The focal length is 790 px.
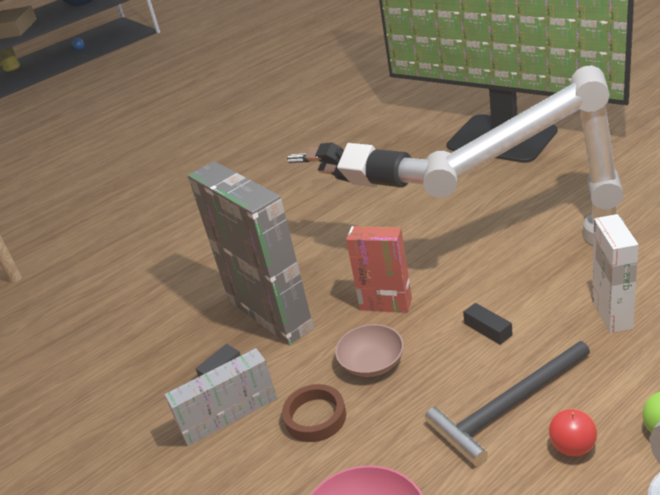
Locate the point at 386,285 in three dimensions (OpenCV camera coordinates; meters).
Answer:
(0.099, 0.066, 1.383)

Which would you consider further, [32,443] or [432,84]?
[432,84]

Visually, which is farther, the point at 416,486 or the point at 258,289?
the point at 258,289

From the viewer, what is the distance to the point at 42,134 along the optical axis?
233.2 cm

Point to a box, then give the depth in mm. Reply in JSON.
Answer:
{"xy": [252, 250], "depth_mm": 1305}

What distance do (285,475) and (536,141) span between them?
3.290 ft

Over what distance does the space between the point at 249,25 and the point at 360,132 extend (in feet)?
3.292

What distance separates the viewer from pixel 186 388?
48.22 inches

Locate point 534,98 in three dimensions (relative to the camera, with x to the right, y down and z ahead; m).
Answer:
(0.512, -0.374, 1.975)

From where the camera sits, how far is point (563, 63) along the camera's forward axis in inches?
64.43

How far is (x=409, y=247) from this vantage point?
1.568 meters

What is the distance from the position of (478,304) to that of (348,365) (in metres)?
0.248

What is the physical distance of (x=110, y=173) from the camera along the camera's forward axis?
2.054 m

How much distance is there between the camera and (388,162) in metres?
1.344

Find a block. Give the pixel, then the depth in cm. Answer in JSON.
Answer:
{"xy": [487, 323], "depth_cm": 130.8}

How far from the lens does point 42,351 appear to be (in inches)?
59.27

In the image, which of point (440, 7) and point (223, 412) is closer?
point (223, 412)

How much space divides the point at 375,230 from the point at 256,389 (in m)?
0.336

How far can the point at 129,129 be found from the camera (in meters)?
2.256
